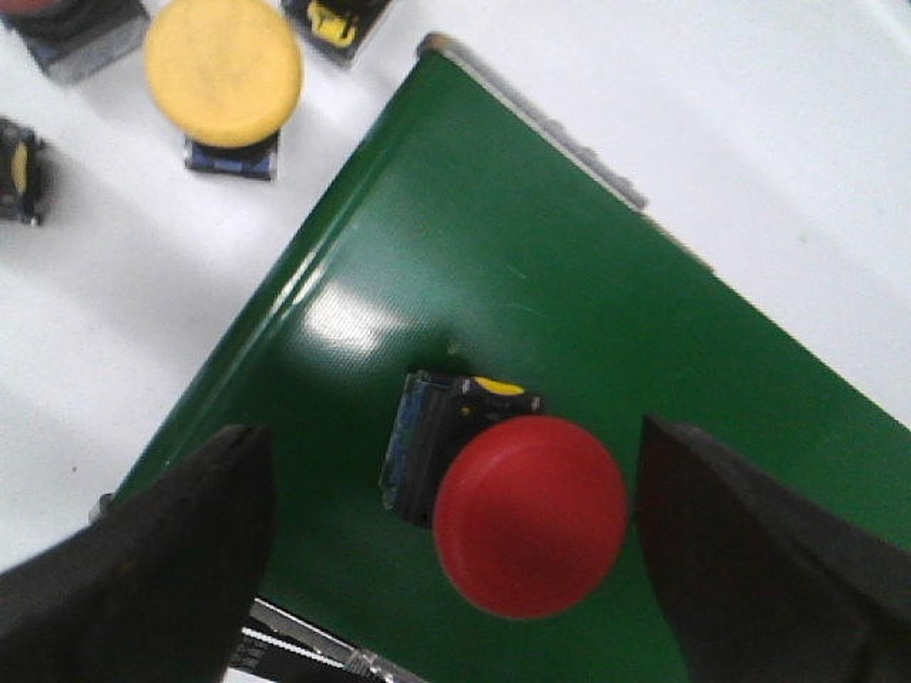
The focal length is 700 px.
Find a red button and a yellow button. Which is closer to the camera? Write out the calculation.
Red button: pixel (530, 515), depth ≈ 14.4 cm
Yellow button: pixel (222, 57), depth ≈ 17.5 cm
Comparison: 14.4 < 17.5
Closer to the camera: red button
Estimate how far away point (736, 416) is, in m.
0.224
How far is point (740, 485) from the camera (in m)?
0.092
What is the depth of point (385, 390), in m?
0.196
